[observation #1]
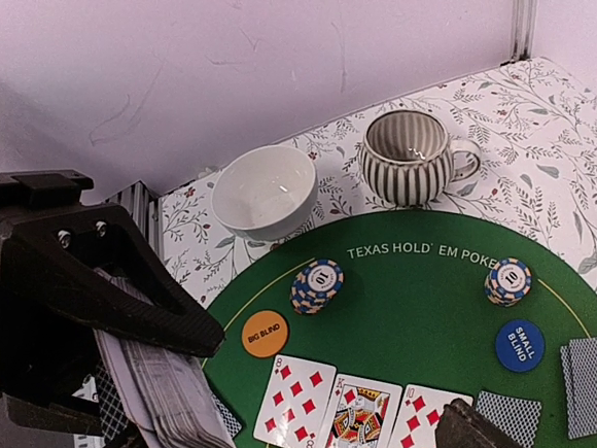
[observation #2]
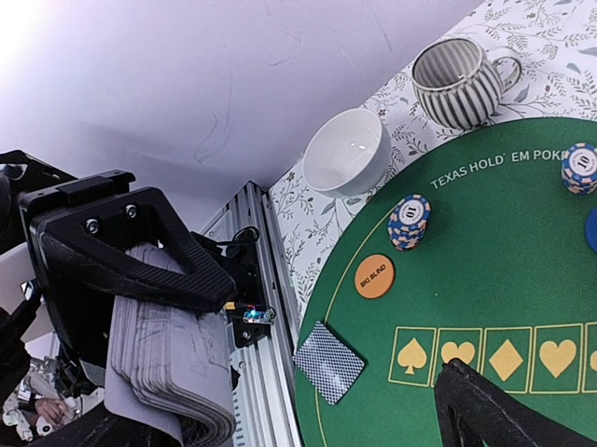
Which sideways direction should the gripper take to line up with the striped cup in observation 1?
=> right
